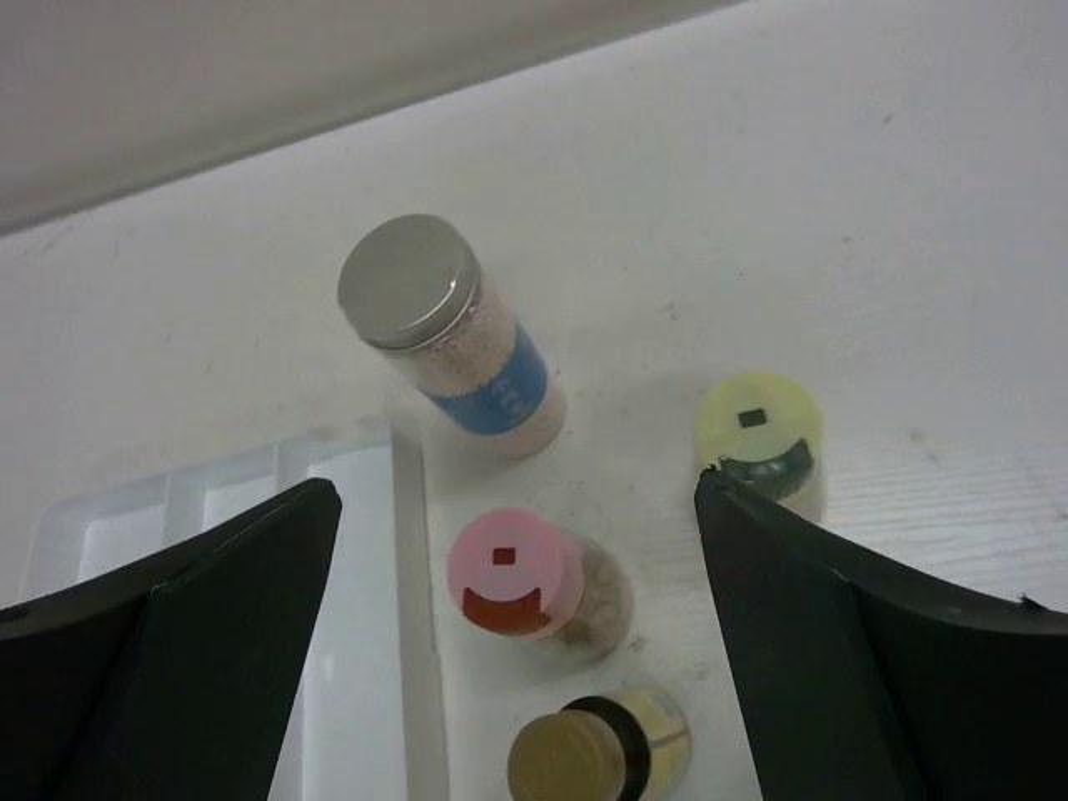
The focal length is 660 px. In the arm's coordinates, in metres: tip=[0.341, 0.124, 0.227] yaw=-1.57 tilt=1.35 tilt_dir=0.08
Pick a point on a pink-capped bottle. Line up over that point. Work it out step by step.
Pink-capped bottle: at (528, 579)
Spot straight below the gripper: (661, 623)
Offset right in the image: about -0.031 m
Offset up in the image: about 0.002 m
Image right, in the arm's axes = (cos(yaw), sin(yaw)) = (cos(-1.57), sin(-1.57)) = (0.001, -1.000)
Image up, in the arm's axes = (-sin(yaw), cos(yaw)) = (1.000, 0.001)
Move = offset right * image right + offset up * image up = -0.031 * (0.001, -1.000) + 0.002 * (1.000, 0.001) = (0.002, 0.031) m
New position = tip + move = (0.341, 0.124) + (0.002, 0.031) = (0.343, 0.155) m
Length of the move = sqrt(0.002^2 + 0.031^2) = 0.031 m
Lined up already (within 0.02 m)? 0.031 >= 0.02, so no
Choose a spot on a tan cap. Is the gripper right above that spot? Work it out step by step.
Tan cap: at (564, 758)
Spot straight below the gripper: (661, 623)
Offset right in the image: about -0.007 m
Offset up in the image: about -0.055 m
Image right, in the arm's axes = (cos(yaw), sin(yaw)) = (cos(-1.57), sin(-1.57)) = (0.001, -1.000)
Image up, in the arm's axes = (-sin(yaw), cos(yaw)) = (1.000, 0.001)
Move = offset right * image right + offset up * image up = -0.007 * (0.001, -1.000) + (-0.055) * (1.000, 0.001) = (-0.055, 0.007) m
New position = tip + move = (0.341, 0.124) + (-0.055, 0.007) = (0.286, 0.131) m
Length of the move = sqrt((-0.055)^2 + 0.007^2) = 0.055 m
Lined up (within 0.02 m)? 0.055 >= 0.02, so no
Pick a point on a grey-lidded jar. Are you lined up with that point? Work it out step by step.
Grey-lidded jar: at (418, 299)
Spot straight below the gripper: (661, 623)
Offset right in the image: about -0.060 m
Offset up in the image: about 0.103 m
Image right, in the arm's axes = (cos(yaw), sin(yaw)) = (cos(-1.57), sin(-1.57)) = (0.001, -1.000)
Image up, in the arm's axes = (-sin(yaw), cos(yaw)) = (1.000, 0.001)
Move = offset right * image right + offset up * image up = -0.060 * (0.001, -1.000) + 0.103 * (1.000, 0.001) = (0.103, 0.060) m
New position = tip + move = (0.341, 0.124) + (0.103, 0.060) = (0.444, 0.184) m
Length of the move = sqrt(0.103^2 + 0.060^2) = 0.119 m
Lined up (within 0.02 m)? 0.119 >= 0.02, so no
